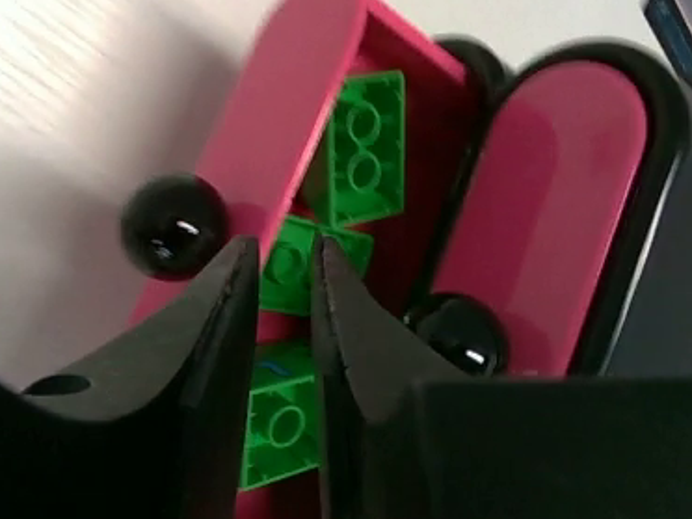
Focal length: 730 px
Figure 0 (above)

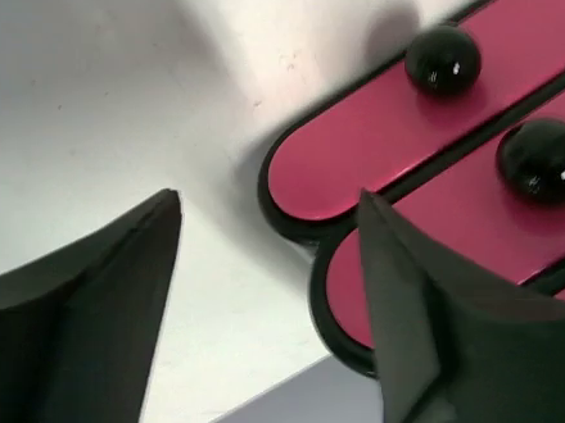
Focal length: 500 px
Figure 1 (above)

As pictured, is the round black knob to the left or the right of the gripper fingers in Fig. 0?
left
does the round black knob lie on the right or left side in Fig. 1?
right
